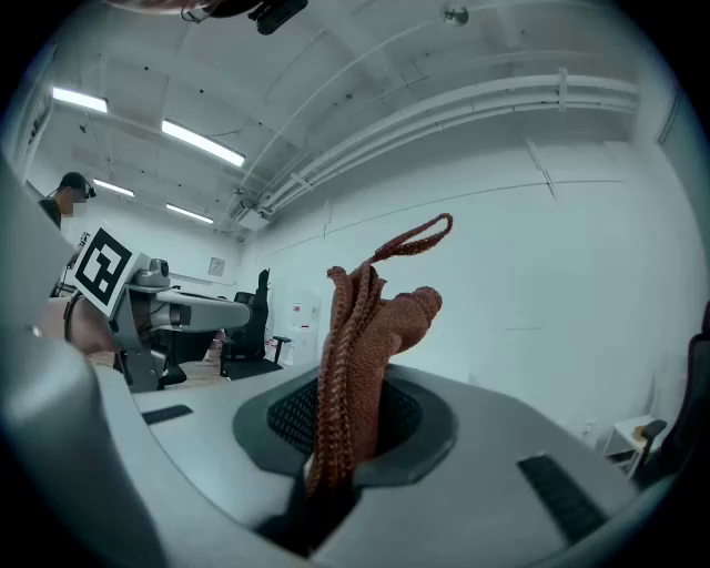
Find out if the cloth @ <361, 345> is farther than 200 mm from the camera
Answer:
No.
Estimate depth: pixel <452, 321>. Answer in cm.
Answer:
113.2 cm.
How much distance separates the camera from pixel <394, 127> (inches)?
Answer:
50.9 in.
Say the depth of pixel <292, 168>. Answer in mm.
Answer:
2426 mm.
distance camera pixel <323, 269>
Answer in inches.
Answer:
86.9 in.
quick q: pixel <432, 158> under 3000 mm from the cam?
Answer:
Yes.
